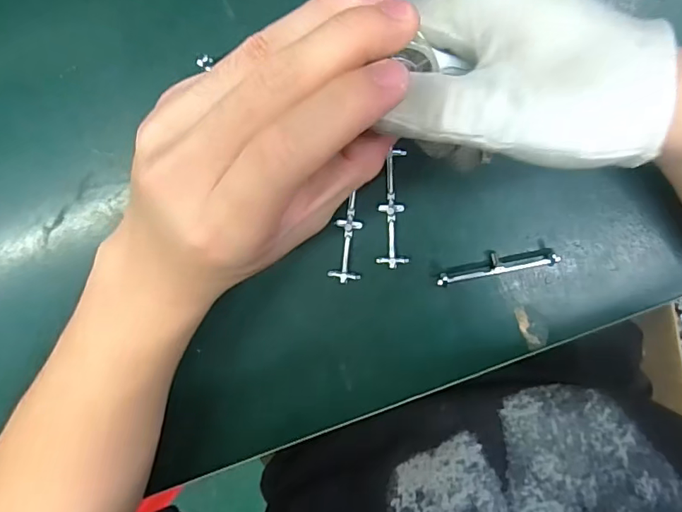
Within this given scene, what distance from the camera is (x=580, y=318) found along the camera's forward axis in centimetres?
29.1

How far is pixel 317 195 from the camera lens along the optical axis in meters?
0.19

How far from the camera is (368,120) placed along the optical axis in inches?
5.37

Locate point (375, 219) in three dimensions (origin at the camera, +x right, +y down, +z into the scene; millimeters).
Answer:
(22, -23, 288)

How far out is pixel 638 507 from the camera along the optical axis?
27.6 cm

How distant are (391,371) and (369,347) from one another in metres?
0.02

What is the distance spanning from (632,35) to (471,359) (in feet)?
0.69

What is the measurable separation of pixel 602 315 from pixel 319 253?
178 millimetres

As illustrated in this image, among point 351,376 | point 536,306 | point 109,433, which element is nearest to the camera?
point 109,433

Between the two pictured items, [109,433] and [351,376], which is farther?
[351,376]

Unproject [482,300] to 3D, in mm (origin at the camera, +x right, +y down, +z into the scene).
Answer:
(88, 26, 295)

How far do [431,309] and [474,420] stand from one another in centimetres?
11.7

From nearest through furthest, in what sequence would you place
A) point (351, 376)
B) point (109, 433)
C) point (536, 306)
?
point (109, 433) < point (536, 306) < point (351, 376)

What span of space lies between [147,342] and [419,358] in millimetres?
154

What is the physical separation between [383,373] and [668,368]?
0.63m

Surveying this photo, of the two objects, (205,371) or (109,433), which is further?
(205,371)

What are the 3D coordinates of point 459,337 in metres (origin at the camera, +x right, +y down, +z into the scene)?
(0.076, 0.050, 0.304)

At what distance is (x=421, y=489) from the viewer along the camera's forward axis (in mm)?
356

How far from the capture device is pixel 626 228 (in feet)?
0.90

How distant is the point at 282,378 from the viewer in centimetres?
32.9

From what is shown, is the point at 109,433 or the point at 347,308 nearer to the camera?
the point at 109,433

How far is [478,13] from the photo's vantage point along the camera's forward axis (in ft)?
0.53

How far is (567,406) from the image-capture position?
0.32 m
